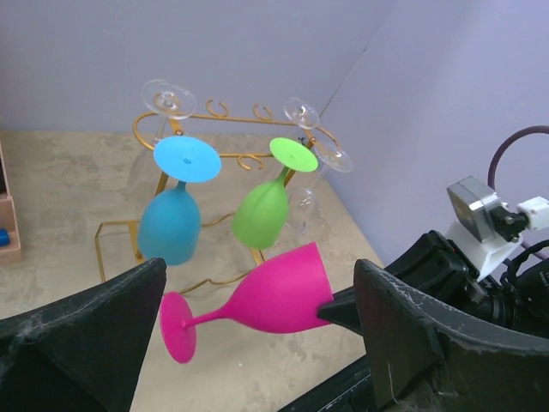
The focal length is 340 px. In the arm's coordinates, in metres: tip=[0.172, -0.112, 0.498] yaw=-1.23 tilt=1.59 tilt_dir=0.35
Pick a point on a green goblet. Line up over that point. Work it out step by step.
Green goblet: pixel (260, 218)
Spot straight below the gripper: below the picture
Gap right in the picture: about 0.098 m
Gap up in the picture: about 0.258 m
Picture right, in the arm's axes = (cos(yaw), sin(yaw)) = (cos(-1.23), sin(-1.23)) = (0.334, -0.942)
Picture up, in the arm's axes = (-sin(yaw), cos(yaw)) = (0.942, 0.334)
Move = gap right * picture right + gap up * picture up = 0.098 * (0.334, -0.942) + 0.258 * (0.942, 0.334) = (0.276, -0.006) m
Target = tip + move = (0.172, -0.112) + (0.276, -0.006) = (0.448, -0.118) m
Distance to move = sqrt(0.276^2 + (-0.006)^2) = 0.276 m
Lined up before the move (within 0.02 m)? 0.276 >= 0.02, so no
